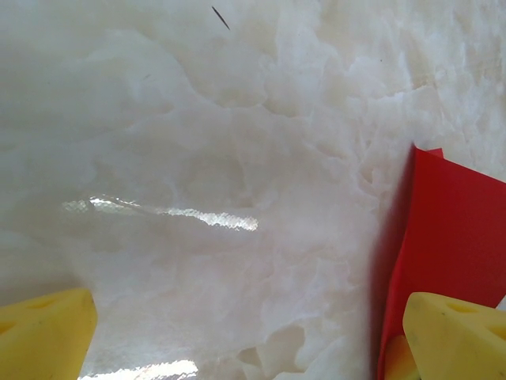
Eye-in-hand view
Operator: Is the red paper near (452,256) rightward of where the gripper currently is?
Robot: Yes.
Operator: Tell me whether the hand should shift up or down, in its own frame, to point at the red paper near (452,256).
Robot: Down.
